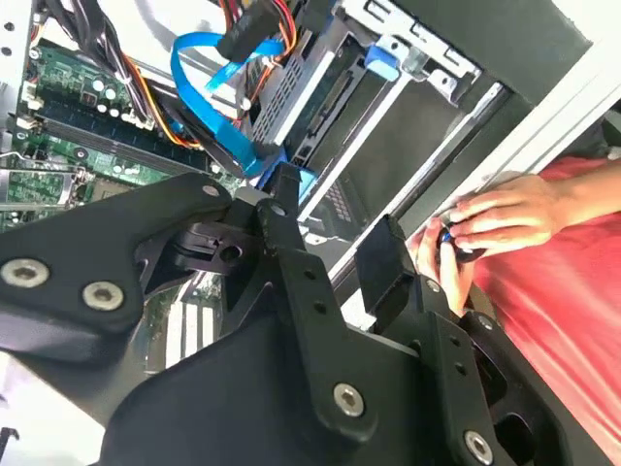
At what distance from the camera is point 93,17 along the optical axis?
18.1 cm

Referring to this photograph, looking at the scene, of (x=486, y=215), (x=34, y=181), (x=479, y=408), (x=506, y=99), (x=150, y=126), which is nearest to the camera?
(x=479, y=408)

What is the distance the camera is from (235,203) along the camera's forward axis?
0.111 m

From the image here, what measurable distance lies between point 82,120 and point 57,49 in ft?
0.168

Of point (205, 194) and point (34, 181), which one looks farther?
point (34, 181)

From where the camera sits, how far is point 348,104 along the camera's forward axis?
201mm

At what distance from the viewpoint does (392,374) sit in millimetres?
79

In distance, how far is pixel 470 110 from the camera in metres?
0.197

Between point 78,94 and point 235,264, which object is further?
point 78,94

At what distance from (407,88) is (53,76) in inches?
10.41

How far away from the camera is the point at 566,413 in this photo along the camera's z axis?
9.0 cm

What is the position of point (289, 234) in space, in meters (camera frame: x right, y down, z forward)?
(-0.005, 0.001, 0.105)

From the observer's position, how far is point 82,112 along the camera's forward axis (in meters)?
0.300

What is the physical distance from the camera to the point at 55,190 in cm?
35.2

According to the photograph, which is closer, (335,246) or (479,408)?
(479,408)

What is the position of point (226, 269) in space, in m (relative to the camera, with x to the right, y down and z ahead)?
(-0.023, 0.011, 0.107)

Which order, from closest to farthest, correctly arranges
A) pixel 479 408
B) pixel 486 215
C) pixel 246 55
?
1. pixel 479 408
2. pixel 246 55
3. pixel 486 215

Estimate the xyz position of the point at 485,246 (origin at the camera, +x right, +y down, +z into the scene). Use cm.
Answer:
(21.6, 1.8, 46.9)

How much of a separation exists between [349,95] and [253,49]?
6.4cm

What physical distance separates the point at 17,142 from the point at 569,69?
38.9 cm

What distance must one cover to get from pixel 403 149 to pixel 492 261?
580 millimetres

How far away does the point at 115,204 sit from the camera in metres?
0.083

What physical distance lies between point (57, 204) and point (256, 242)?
13.12 inches
